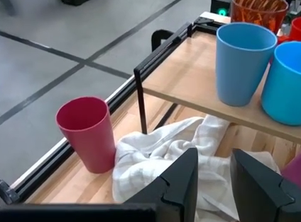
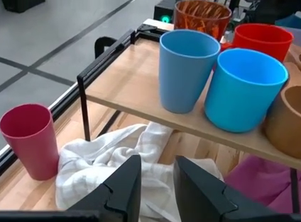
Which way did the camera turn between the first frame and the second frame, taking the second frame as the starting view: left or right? left
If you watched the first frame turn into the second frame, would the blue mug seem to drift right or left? left
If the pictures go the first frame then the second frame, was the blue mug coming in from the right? yes
